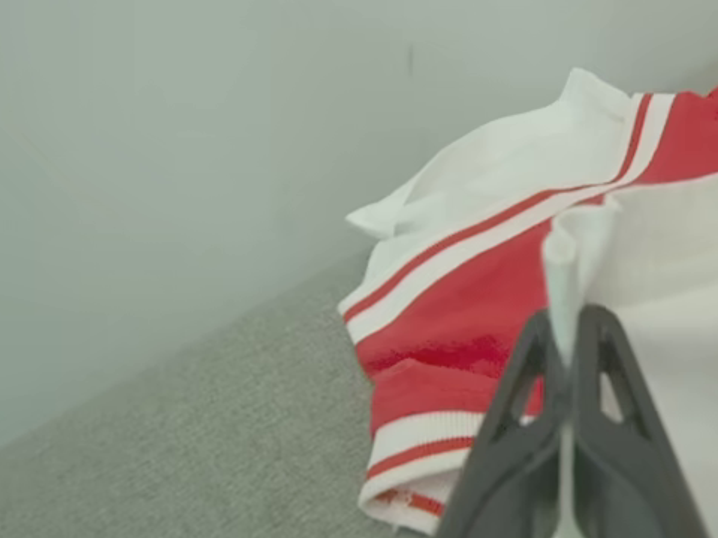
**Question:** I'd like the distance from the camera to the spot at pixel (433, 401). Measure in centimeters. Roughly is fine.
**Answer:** approximately 19 centimeters

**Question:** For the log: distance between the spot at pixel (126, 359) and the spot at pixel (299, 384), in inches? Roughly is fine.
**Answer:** approximately 11 inches

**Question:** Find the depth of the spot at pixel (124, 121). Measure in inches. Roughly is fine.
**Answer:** approximately 18 inches

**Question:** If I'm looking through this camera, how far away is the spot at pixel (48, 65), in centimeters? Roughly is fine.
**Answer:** approximately 44 centimeters

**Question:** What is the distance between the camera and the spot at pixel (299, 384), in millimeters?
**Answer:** approximately 250 millimeters

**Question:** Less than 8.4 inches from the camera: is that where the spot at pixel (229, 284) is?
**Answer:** no

